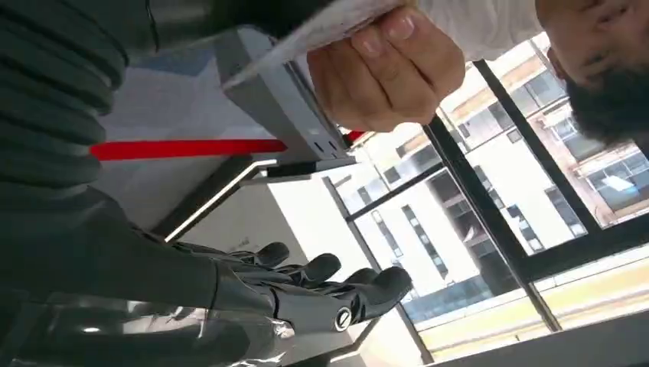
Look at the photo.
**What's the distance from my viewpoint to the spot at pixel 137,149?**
Depth: 0.884 m.

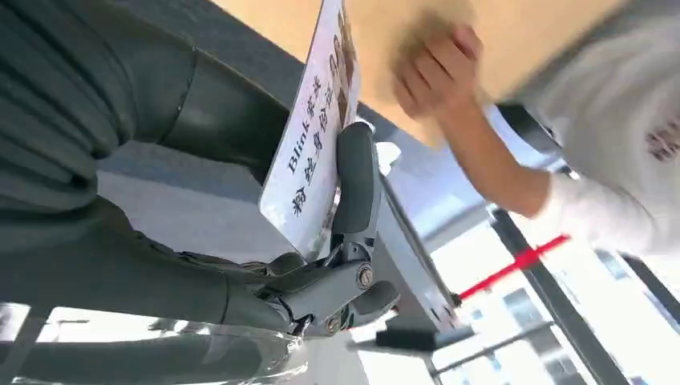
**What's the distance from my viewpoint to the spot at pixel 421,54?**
Depth: 0.431 m.

